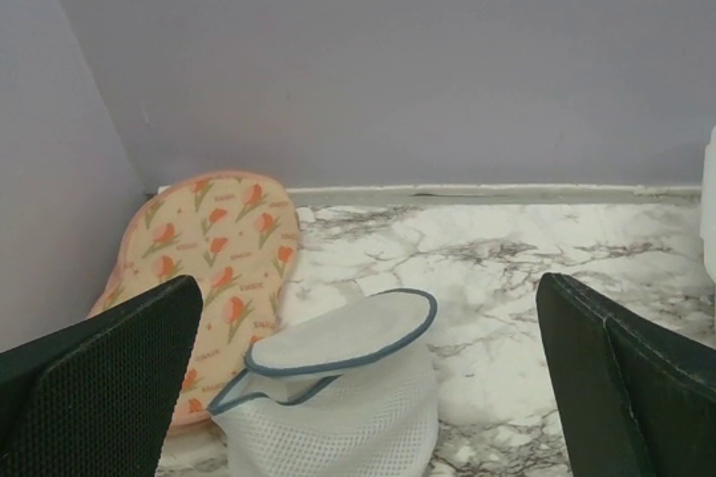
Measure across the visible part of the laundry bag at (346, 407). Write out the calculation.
Real size ≈ 16.8 cm
Edges: (209, 409), (436, 406)
Size in the image = √((436 - 209)² + (409 - 406)²) = 227 px
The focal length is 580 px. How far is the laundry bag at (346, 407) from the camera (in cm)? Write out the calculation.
Distance = focal length × real size / size in the image = 580 × 16.8 / 227 = 42.9 cm
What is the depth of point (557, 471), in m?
0.44
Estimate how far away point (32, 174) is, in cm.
52.9
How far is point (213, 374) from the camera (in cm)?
49.1
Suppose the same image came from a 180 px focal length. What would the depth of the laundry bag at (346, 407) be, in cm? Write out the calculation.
Distance = focal length × real size / size in the image = 180 × 16.8 / 227 = 13.3 cm
